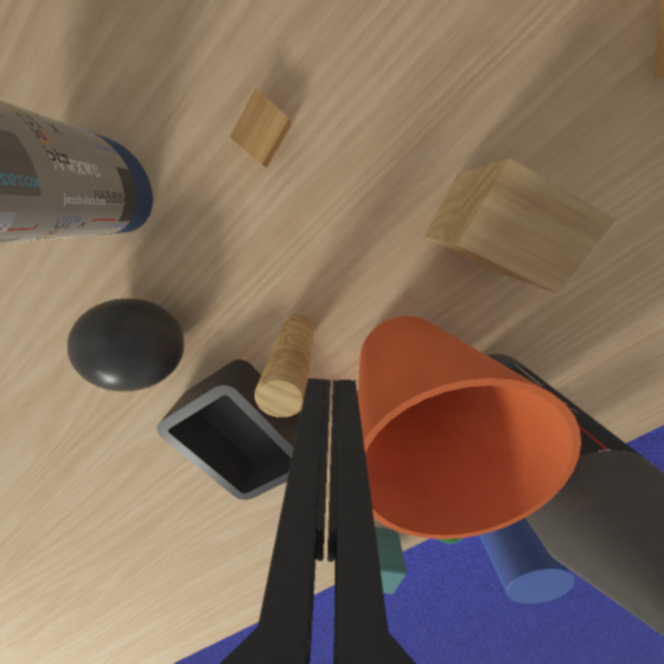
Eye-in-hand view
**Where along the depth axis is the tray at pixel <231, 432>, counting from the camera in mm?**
225 millimeters

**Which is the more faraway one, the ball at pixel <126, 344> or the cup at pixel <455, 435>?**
the cup

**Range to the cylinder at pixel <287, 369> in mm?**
119 millimeters

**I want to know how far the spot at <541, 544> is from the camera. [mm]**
173 millimeters

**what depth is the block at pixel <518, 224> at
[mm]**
119 millimeters

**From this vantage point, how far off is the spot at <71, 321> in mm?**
187 millimeters

